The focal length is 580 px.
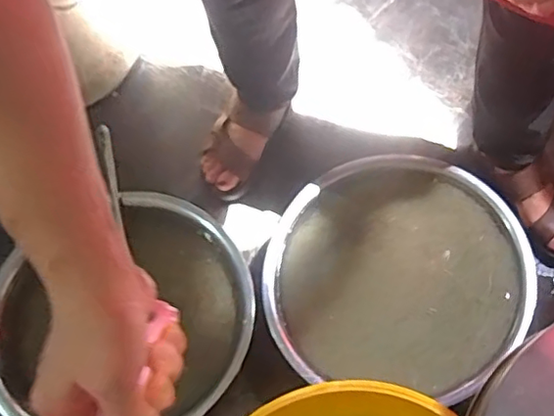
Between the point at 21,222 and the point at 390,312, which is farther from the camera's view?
the point at 390,312

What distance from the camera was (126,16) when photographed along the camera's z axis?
4.828 feet

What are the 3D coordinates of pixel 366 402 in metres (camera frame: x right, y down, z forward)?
(0.109, 0.235, 0.666)

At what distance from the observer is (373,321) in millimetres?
824

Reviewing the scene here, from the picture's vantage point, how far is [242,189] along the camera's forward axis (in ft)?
3.307

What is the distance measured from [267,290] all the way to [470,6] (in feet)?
2.034

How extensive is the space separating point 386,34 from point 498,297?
1.894 ft

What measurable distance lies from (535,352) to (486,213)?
42.7 cm

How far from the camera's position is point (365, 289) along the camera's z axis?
84.3 centimetres

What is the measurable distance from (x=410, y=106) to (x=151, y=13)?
2.337ft

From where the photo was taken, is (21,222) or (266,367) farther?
(266,367)

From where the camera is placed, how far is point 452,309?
80.0cm

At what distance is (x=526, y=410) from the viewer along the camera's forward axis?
0.388 meters

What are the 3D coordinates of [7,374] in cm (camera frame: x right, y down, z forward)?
(-35.9, 23.6, 86.8)

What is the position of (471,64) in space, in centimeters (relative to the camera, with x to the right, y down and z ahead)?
(34.9, -25.2, 101.4)

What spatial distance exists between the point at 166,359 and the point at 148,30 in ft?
4.081

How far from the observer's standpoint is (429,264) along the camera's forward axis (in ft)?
2.746

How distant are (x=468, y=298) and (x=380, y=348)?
0.486ft

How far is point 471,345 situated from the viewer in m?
0.763

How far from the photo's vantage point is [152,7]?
1494 mm
